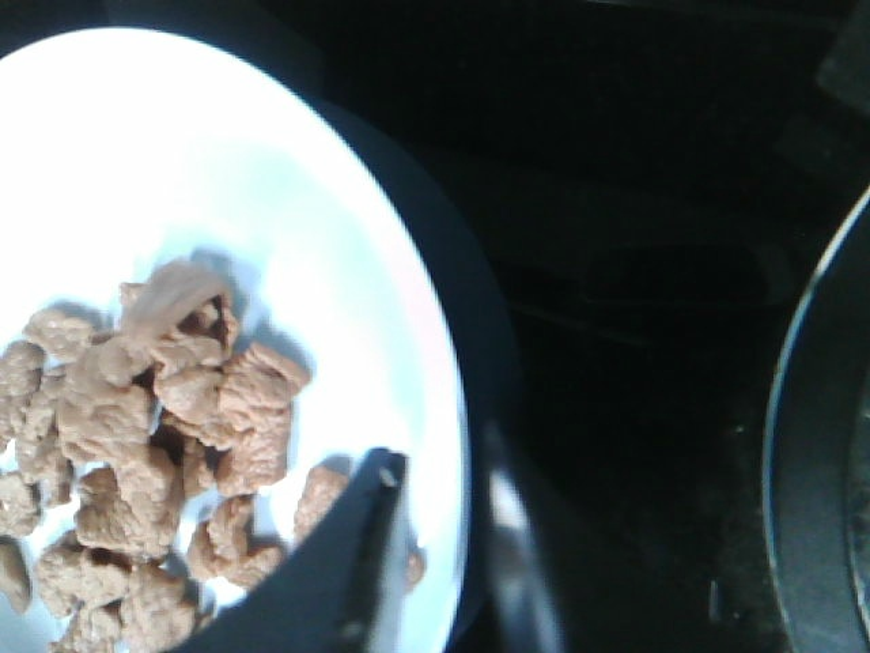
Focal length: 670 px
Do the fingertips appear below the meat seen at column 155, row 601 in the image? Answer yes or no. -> No.
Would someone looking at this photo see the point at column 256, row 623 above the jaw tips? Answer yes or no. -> No.
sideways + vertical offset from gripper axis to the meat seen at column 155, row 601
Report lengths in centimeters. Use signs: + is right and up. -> (-7, -6)
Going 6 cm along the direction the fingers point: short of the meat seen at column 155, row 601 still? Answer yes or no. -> No.
